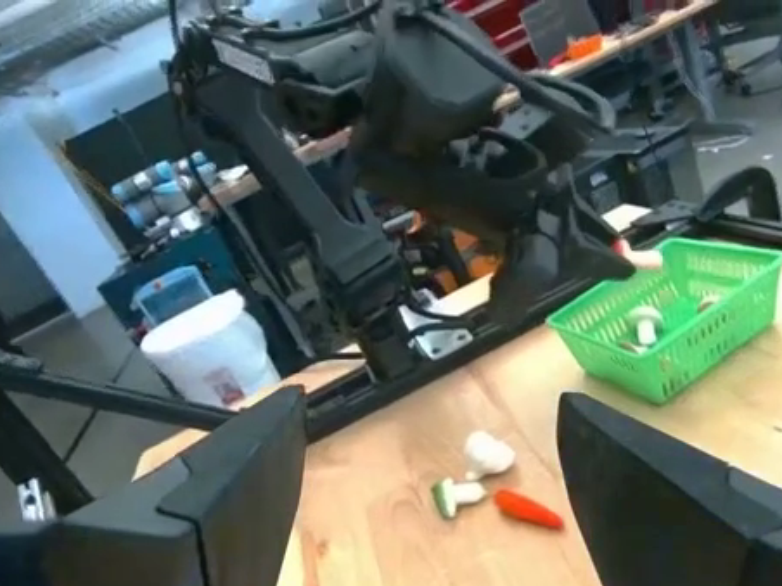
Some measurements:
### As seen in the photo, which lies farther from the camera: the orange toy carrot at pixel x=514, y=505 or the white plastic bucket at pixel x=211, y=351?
The white plastic bucket.

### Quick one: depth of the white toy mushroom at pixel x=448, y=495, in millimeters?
Approx. 408 mm.

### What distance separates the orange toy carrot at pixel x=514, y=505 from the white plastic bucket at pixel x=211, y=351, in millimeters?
Approx. 2021 mm.

